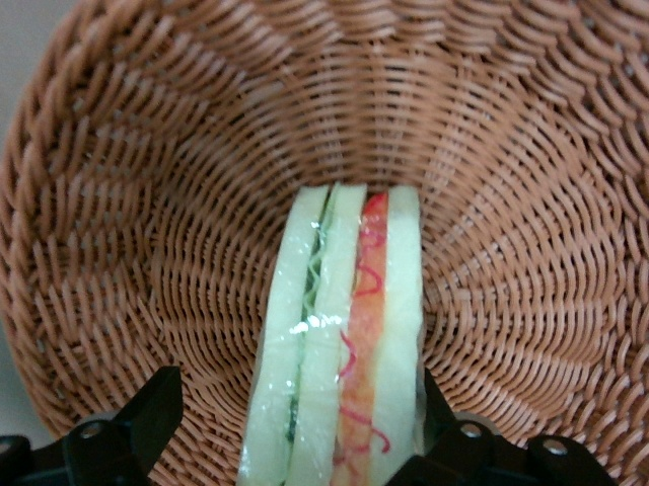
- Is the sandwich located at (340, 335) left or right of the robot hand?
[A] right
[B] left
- [A] right
